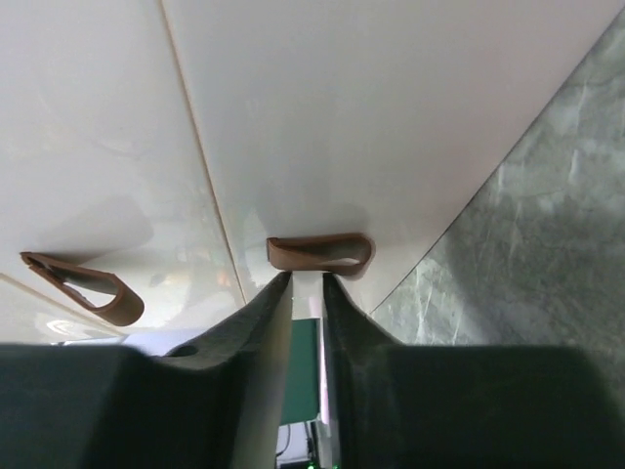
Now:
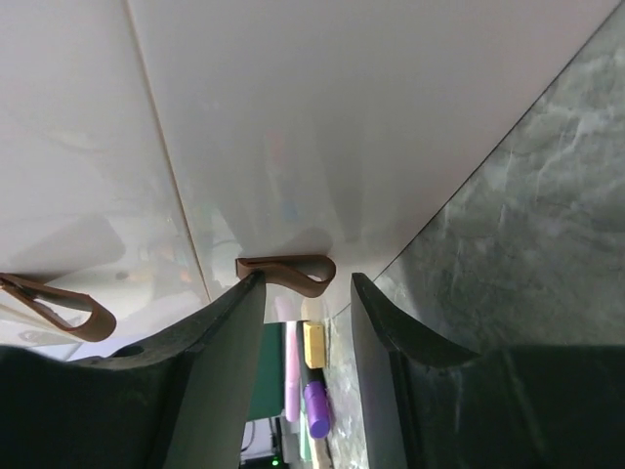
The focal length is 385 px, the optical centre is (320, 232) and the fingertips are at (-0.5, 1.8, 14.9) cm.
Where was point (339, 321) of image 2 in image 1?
[377, 314]
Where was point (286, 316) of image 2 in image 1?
[319, 311]
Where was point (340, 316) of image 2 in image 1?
[378, 309]
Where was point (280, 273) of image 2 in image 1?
[313, 257]
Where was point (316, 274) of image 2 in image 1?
[353, 257]
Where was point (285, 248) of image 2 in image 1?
[319, 228]
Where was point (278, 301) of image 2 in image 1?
[310, 294]
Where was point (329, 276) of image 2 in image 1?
[366, 257]
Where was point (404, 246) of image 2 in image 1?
[451, 222]
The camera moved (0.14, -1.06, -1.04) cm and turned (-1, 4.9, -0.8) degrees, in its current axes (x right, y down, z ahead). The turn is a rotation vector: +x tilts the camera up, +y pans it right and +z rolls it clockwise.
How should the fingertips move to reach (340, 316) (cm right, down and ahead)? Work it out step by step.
In image 1: (378, 309)
Lens distortion: small
With the camera's turn undone = (378, 309) rotated by (1, -4.9, 0.8) degrees = (344, 302)
Disparity in y = 302 − 316 = -14 px
Pixels from centre = 302 − 232 = 70 px
Depth = (focal length × move down − pixels from centre × move ahead) ÷ disparity = (385 × (-1.06) − 70 × (-1.04)) ÷ (-14) = (-408.1 − (-72.8)) ÷ (-14) = -335.3 ÷ (-14) = 23.9 cm
Right of the camera = (x − centre x) × depth ÷ focal length = (340 − 320) × 23.9 ÷ 385 = 1.2 cm
Down from the camera = (y − centre y) × depth ÷ focal length = (316 − 232) × 23.9 ÷ 385 = 5.2 cm
From the fingertips = (right, down, depth) − fingertips = (1.2, 5.2, 23.9) − (-0.5, 1.8, 14.9) = (1.7, 3.4, 9.0) cm
Is that point where the fingertips would close? no
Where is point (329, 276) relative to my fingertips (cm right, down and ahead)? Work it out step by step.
In image 1: (366, 257)
Lens distortion: small
With the camera's turn undone = (366, 257) rotated by (1, -4.9, 0.8) degrees = (333, 251)
Disparity in y = 251 − 276 = -25 px
Pixels from centre = 251 − 232 = 19 px
Depth = (focal length × move down − pixels from centre × move ahead) ÷ disparity = (385 × (-1.06) − 19 × (-1.04)) ÷ (-25) = (-408.1 − (-19.76)) ÷ (-25) = -388.34 ÷ (-25) = 15.5 cm
Right of the camera = (x − centre x) × depth ÷ focal length = (329 − 320) × 15.5 ÷ 385 = 0.4 cm
Down from the camera = (y − centre y) × depth ÷ focal length = (276 − 232) × 15.5 ÷ 385 = 1.8 cm
From the fingertips = (right, down, depth) − fingertips = (0.4, 1.8, 15.5) − (-0.5, 1.8, 14.9) = (0.9, 0.0, 0.6) cm
Is that point where the fingertips would close? yes
